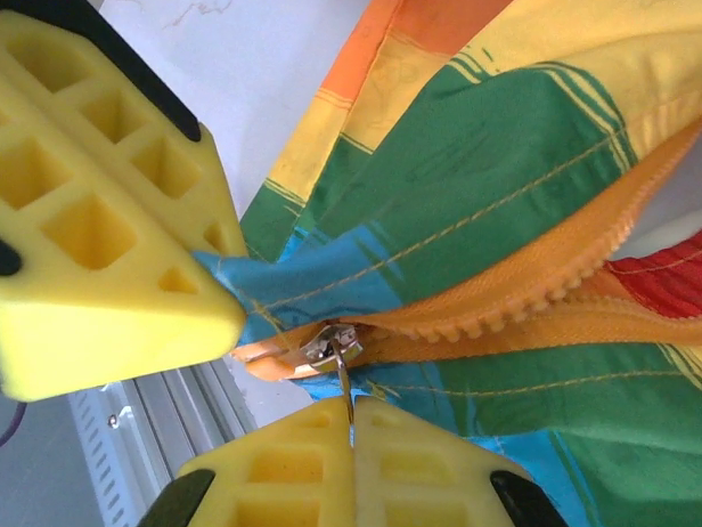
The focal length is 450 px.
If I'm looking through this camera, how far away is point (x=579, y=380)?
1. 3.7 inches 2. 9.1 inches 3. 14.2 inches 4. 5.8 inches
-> 4.
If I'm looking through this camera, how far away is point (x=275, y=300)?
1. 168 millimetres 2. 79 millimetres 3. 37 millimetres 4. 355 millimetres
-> 2.
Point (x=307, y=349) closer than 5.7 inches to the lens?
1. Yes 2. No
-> 1.
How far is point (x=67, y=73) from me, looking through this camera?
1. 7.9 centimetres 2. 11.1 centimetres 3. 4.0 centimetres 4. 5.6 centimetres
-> 1.
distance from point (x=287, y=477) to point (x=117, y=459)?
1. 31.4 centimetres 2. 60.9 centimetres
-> 1.
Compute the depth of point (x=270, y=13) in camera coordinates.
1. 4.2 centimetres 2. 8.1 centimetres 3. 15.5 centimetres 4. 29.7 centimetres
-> 4.
